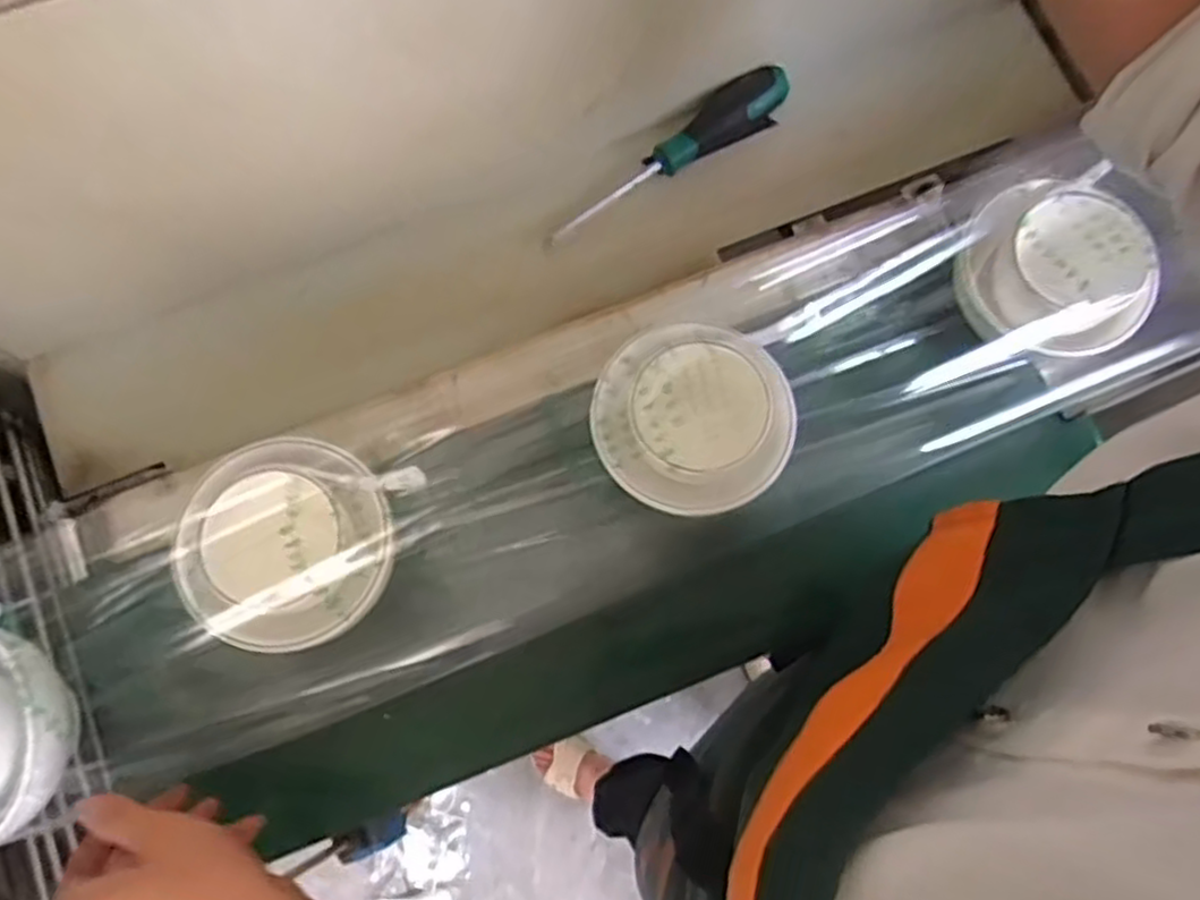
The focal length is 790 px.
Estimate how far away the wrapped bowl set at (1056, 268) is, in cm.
45.3
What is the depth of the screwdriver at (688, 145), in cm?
56.7
